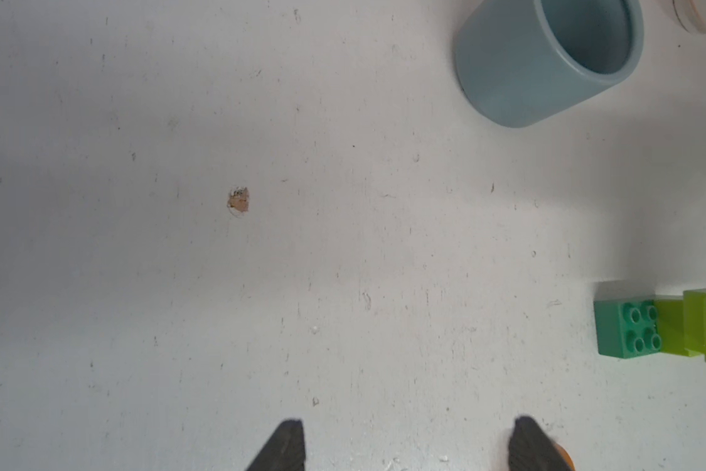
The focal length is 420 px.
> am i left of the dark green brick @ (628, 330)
Yes.
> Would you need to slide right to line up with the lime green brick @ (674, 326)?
Yes.
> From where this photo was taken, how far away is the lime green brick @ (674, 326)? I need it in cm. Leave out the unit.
26.4
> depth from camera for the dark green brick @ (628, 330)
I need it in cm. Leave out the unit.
26.4
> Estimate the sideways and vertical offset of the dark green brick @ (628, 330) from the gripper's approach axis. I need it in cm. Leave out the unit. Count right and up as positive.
[15.0, -10.3]
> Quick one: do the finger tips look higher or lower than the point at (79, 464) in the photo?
Higher.
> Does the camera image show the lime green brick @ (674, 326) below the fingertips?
No.
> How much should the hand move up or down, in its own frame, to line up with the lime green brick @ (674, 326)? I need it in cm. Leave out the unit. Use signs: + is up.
-10.2
